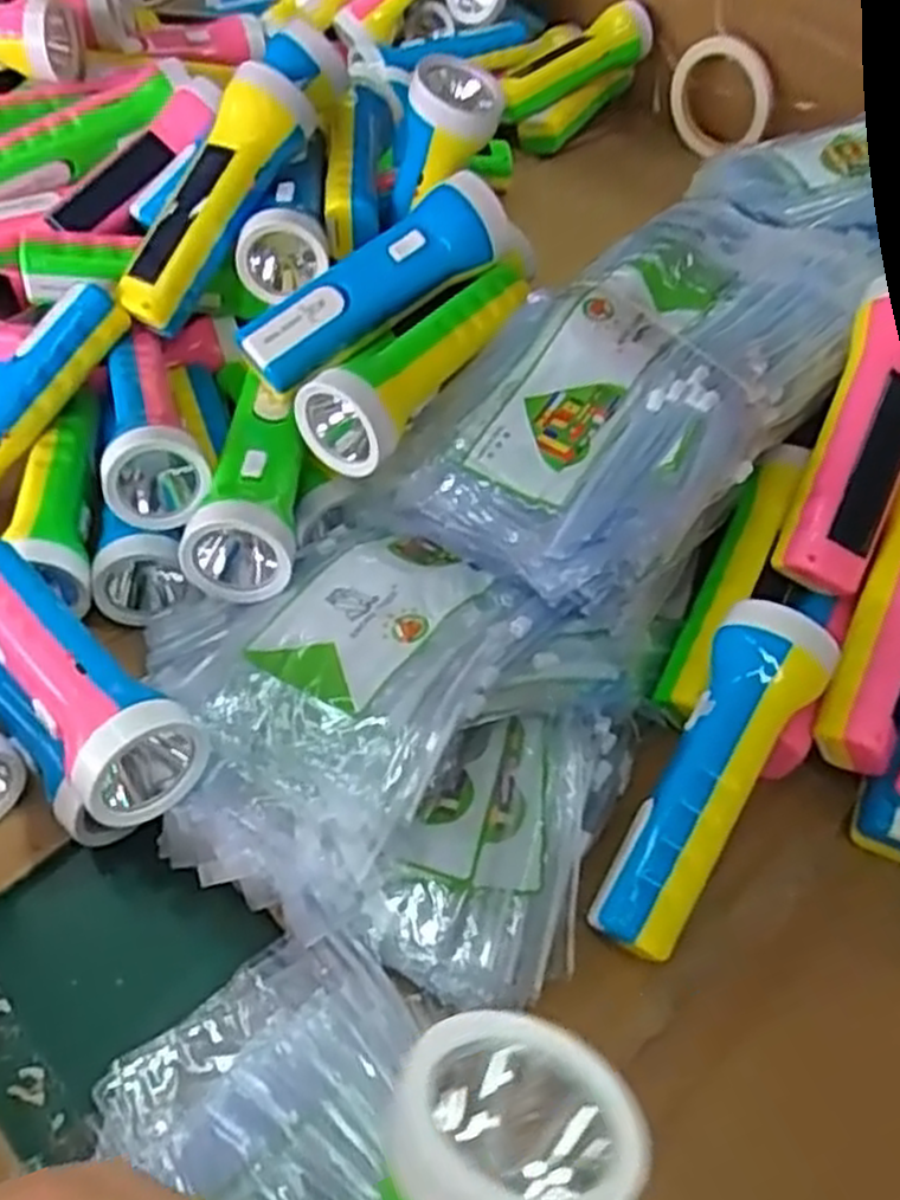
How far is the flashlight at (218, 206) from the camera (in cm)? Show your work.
Opposite edges: (291, 81), (132, 319)
Physical span ≈ 17.1 cm
Apparent span = √((291 − 132)² + (319 − 81)²) = 286 px
Focal length ≈ 950 px
Depth = focal length × physical span ÷ apparent span = 950 × 17.1 ÷ 286 = 56.8 cm
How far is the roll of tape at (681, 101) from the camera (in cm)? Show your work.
Opposite edges: (720, 33), (719, 153)
Physical span ≈ 10.8 cm
Apparent span = √((720 − 719)² + (153 − 33)²) = 120 px
Depth = focal length × physical span ÷ apparent span = 950 × 10.8 ÷ 120 = 85.5 cm
